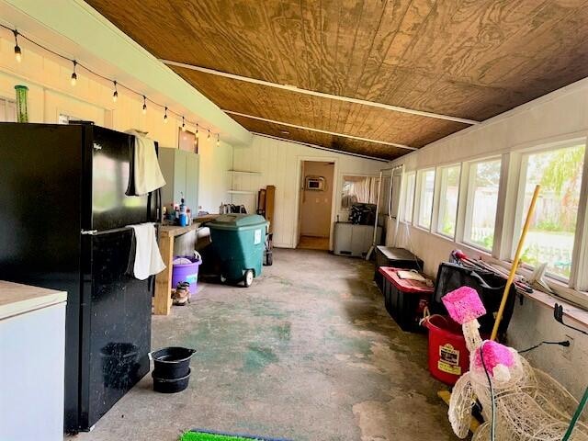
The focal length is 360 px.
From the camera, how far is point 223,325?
3662 mm

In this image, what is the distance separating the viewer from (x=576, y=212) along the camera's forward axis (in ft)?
7.79

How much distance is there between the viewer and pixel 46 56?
2.84 metres

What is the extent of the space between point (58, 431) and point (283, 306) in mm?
2863

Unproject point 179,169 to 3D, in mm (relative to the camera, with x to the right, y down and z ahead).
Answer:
(-1514, -675, 4781)

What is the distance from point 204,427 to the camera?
211 centimetres

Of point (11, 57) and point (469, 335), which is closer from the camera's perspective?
point (469, 335)

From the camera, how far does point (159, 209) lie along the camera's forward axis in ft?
9.05

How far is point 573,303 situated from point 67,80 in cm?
425

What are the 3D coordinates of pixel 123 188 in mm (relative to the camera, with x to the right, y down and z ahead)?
(-1058, -197, 2242)

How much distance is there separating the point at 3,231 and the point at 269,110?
3876 millimetres

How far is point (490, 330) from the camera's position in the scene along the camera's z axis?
8.73ft

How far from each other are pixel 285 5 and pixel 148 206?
5.20 ft

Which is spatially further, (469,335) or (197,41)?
(197,41)

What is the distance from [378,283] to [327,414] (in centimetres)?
346

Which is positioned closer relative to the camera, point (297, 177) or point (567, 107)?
point (567, 107)

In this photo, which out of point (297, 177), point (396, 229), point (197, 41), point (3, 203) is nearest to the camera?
point (3, 203)

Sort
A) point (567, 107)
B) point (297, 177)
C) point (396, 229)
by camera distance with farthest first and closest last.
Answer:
1. point (297, 177)
2. point (396, 229)
3. point (567, 107)

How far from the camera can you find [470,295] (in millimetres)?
2197

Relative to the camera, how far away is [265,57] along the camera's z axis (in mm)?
2885

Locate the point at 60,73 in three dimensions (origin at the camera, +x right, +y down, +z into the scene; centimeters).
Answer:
(-201, -127, 311)

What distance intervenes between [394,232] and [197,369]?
5272 mm

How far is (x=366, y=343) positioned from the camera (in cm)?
342
